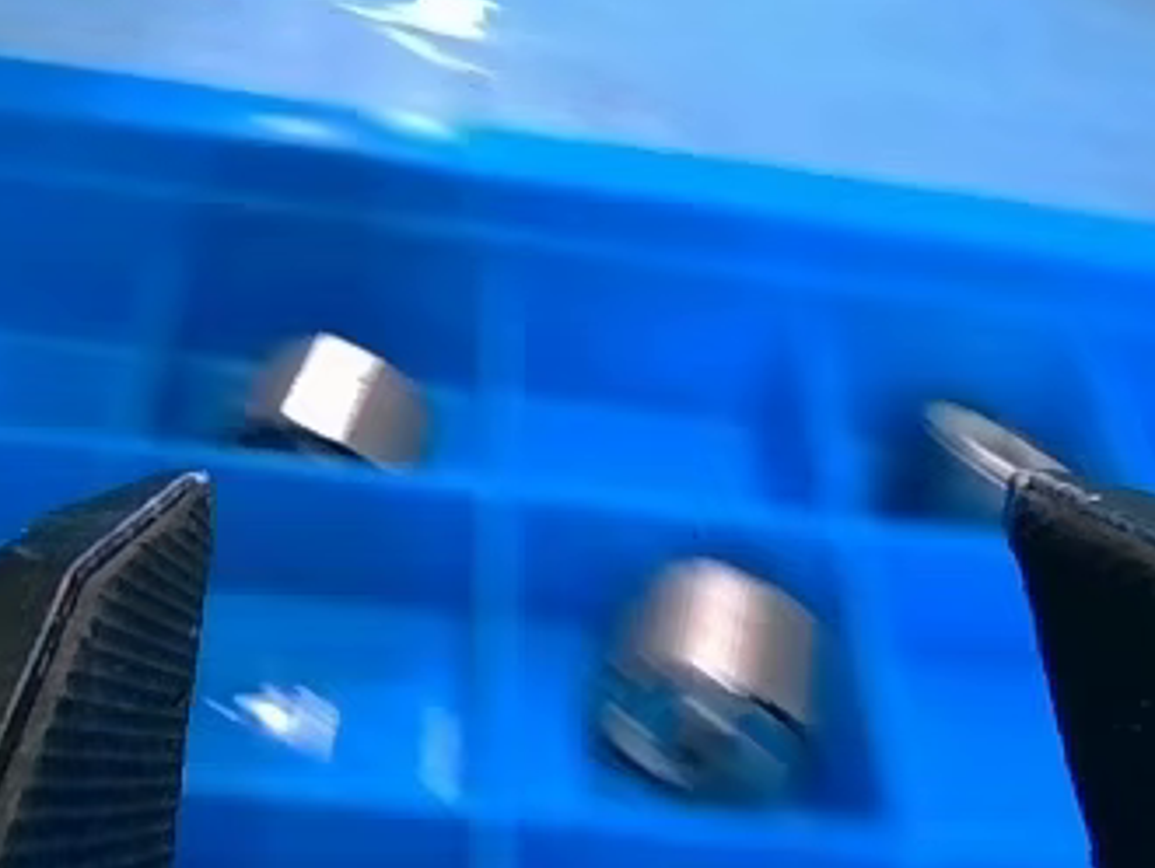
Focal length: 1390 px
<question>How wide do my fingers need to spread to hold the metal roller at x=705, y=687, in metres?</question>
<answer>0.027</answer>
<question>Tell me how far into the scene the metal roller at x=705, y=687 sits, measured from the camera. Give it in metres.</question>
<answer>0.179</answer>
